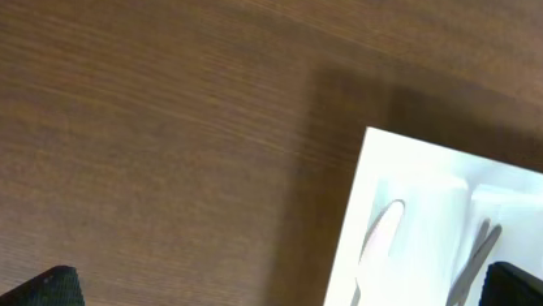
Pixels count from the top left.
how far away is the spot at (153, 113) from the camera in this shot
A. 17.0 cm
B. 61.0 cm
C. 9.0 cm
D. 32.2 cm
D
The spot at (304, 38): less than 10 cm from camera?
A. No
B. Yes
A
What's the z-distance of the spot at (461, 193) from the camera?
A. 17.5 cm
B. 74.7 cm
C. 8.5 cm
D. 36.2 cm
D
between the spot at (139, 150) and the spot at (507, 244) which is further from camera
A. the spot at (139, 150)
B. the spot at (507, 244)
B
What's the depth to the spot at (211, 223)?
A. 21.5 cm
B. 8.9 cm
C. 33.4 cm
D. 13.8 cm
C
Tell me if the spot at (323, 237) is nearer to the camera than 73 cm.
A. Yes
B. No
A
